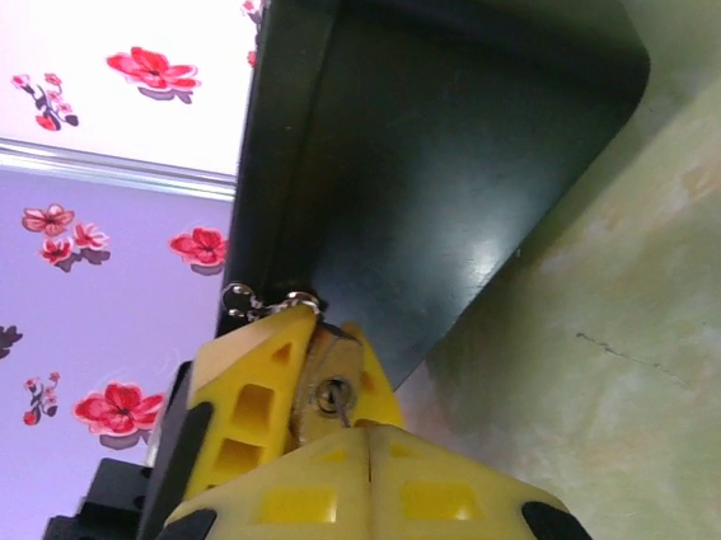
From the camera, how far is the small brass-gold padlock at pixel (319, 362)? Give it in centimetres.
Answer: 11.9 cm
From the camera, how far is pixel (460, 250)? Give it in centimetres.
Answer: 15.6 cm
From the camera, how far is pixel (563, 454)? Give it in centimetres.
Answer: 16.5 cm
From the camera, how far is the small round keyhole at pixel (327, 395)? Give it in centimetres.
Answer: 11.8 cm
